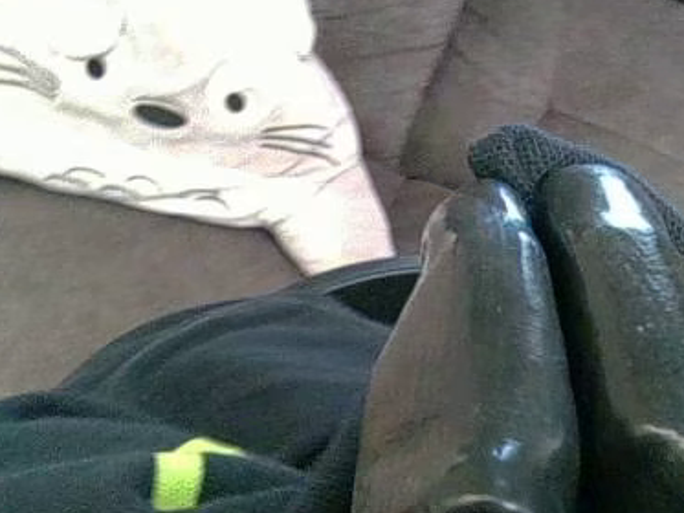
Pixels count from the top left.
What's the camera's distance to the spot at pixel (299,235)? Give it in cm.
74.3 centimeters.
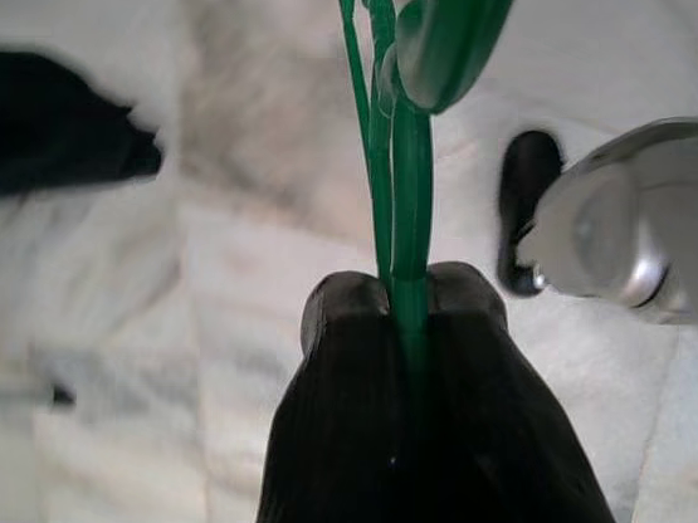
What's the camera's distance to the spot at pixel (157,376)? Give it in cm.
72.9 centimeters.
